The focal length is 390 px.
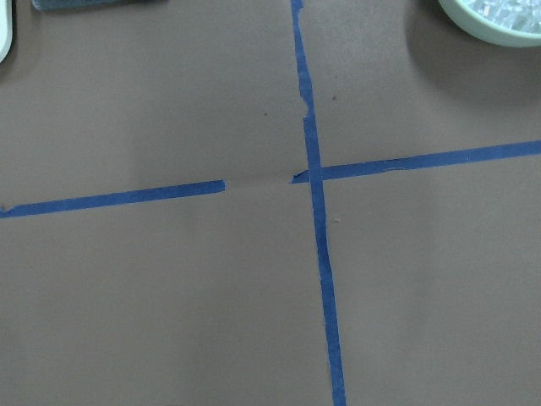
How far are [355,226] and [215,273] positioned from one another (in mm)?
116

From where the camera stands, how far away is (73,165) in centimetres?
32.7

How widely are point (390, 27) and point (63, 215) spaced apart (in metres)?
0.303

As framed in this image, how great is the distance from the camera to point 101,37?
327 mm

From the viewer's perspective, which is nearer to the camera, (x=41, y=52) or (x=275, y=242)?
(x=275, y=242)

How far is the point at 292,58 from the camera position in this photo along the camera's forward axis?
1.010 feet

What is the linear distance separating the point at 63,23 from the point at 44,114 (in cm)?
8.0

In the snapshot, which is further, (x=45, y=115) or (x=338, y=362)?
(x=45, y=115)

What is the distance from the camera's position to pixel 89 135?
32.6 cm

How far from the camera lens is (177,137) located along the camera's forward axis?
12.48 inches

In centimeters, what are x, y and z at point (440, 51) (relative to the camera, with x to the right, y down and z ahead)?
(12.8, -11.4, 29.5)

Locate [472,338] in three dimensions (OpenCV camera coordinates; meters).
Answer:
(0.147, 0.101, 0.287)

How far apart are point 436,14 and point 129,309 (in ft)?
1.092

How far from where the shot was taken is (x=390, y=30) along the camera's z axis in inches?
11.80

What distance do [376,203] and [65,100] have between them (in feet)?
0.886

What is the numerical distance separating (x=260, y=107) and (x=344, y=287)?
0.154 meters

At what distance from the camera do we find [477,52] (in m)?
0.292

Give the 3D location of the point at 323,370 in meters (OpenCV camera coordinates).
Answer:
(0.040, 0.129, 0.298)

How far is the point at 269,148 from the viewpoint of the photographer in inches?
12.13

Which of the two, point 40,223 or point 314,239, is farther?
point 40,223

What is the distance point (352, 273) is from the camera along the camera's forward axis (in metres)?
0.298
